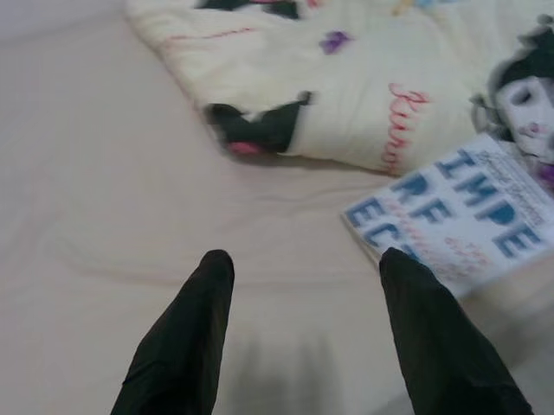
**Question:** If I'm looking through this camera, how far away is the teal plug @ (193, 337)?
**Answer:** I'd need a view that shows the teal plug, and this one doesn't.

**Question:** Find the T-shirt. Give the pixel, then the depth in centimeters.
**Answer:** I don't see the T-shirt anywhere in the frame.

